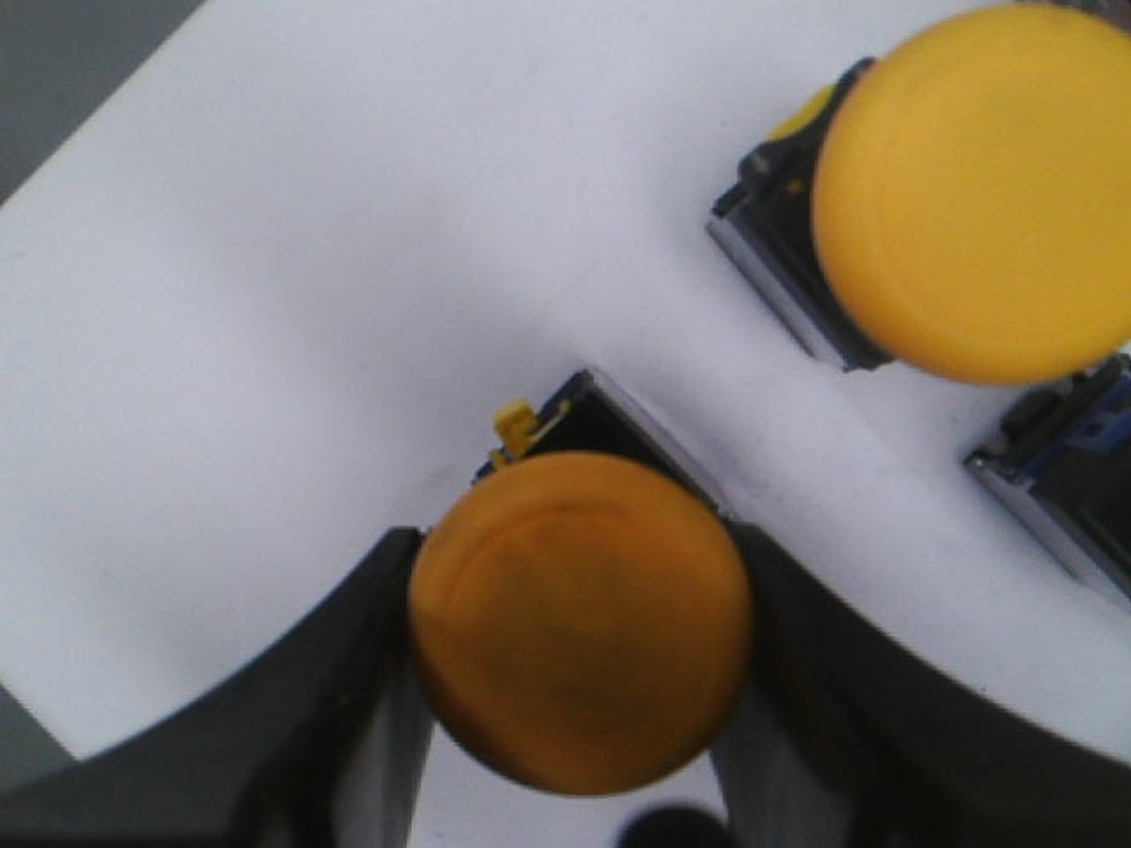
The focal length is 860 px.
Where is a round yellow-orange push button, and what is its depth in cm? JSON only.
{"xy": [580, 619], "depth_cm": 9.3}
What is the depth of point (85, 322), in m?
0.168
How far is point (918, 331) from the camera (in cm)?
8.9
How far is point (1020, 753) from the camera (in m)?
0.067
